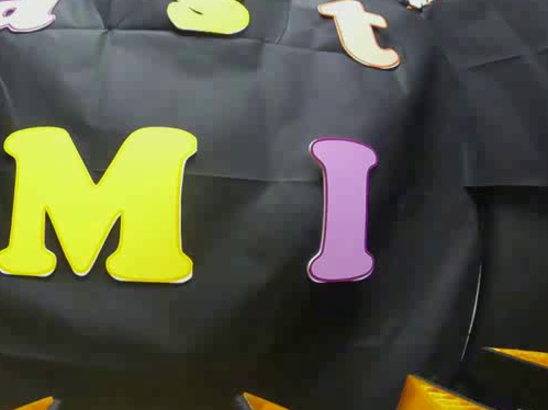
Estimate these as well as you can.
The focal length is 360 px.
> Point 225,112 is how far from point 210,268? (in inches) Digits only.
12.4
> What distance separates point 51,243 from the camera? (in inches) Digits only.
18.2
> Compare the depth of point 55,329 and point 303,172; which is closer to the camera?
point 55,329
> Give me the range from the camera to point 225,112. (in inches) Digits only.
24.1
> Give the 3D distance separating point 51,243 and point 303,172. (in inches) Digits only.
18.3
